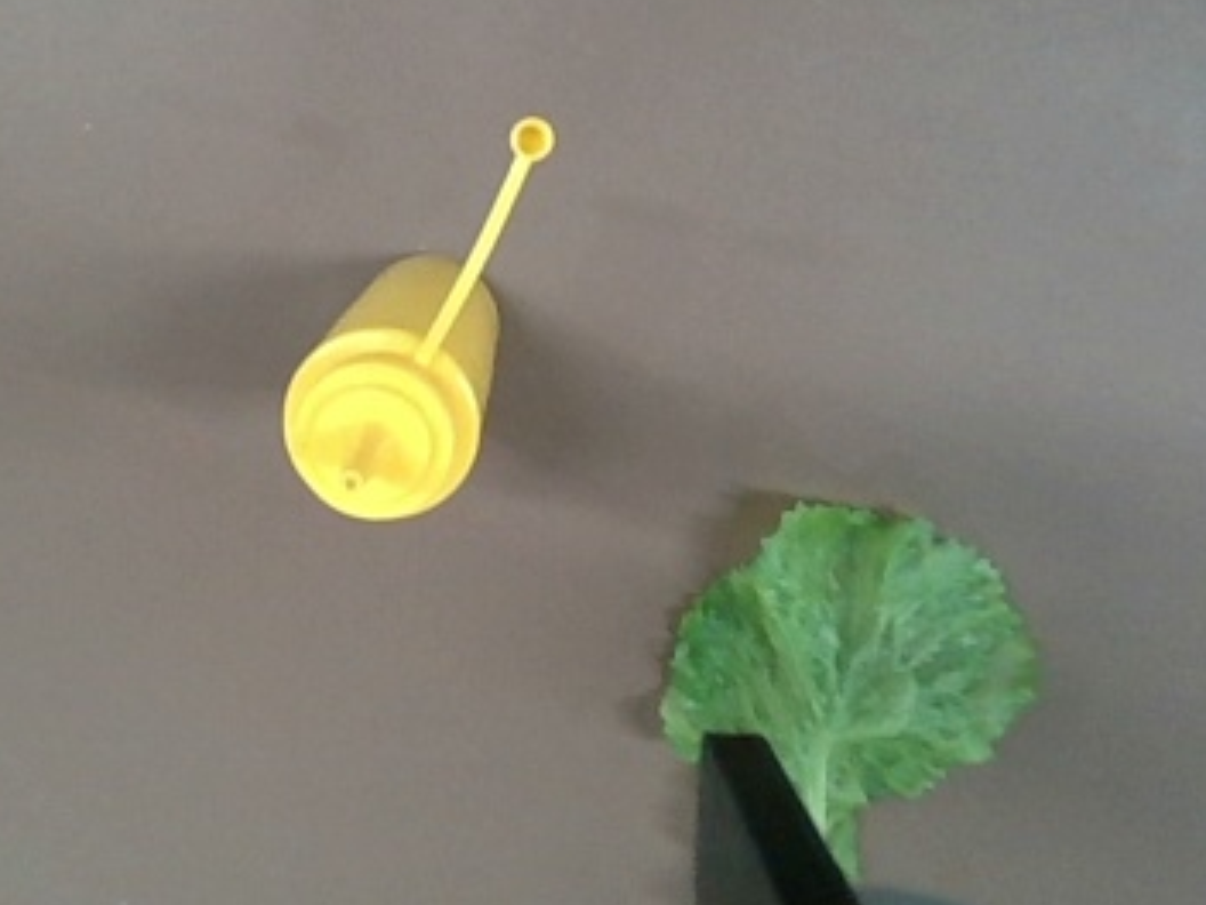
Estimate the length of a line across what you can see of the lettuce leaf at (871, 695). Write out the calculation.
True size: about 10.1 cm
Endpoints: (738, 562), (947, 771)
Size in pixels = sqrt((947 - 738)^2 + (771 - 562)^2) = 296 px
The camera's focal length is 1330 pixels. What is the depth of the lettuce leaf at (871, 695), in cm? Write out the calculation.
Distance = focal length * true size / size in pixels = 1330 * 10.1 / 296 = 45.4 cm
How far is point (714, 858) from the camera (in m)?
0.14
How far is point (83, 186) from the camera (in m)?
0.46
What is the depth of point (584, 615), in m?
0.47
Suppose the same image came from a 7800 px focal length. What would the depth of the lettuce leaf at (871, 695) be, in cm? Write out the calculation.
Distance = focal length * true size / size in pixels = 7800 * 10.1 / 296 = 266.1 cm
